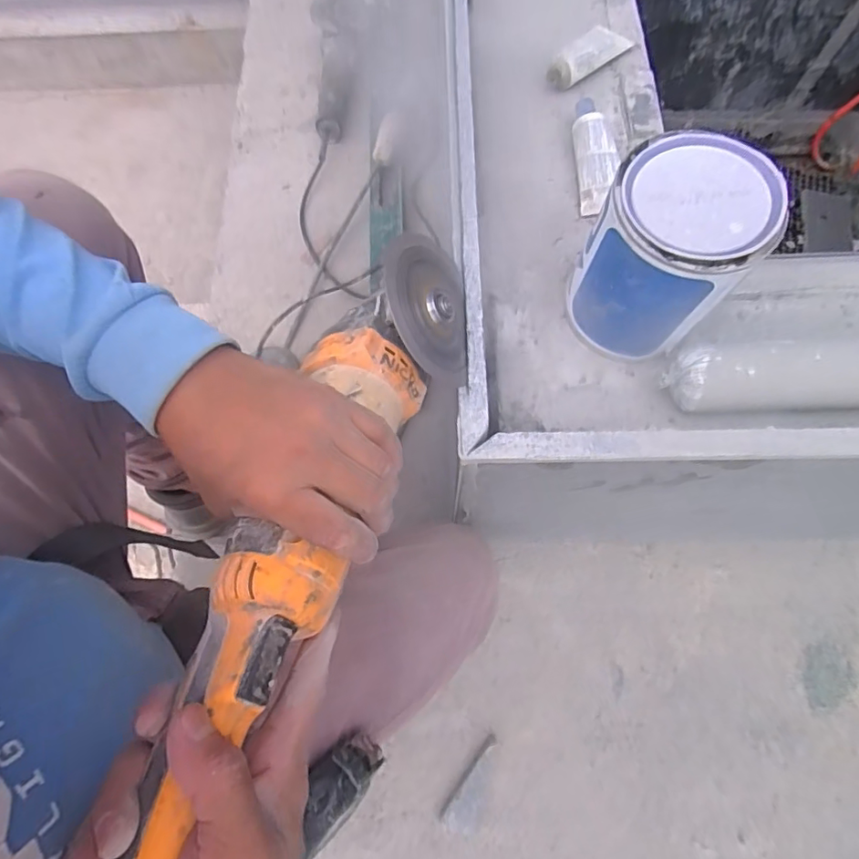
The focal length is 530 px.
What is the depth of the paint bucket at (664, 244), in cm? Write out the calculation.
Edges: (576, 333), (763, 152)
Physical size: about 17.9 cm
Size in pixels = sqrt((763 - 576)^2 + (333 - 152)^2) = 260 px
Depth = focal length * physical size / size in pixels = 530 * 17.9 / 260 = 36.5 cm
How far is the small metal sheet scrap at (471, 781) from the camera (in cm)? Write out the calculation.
Edges: (496, 735), (446, 827)
Physical size: about 12.8 cm
Size in pixels = sqrt((496 - 446)^2 + (827 - 735)^2) = 105 px
Depth = focal length * physical size / size in pixels = 530 * 12.8 / 105 = 64.6 cm
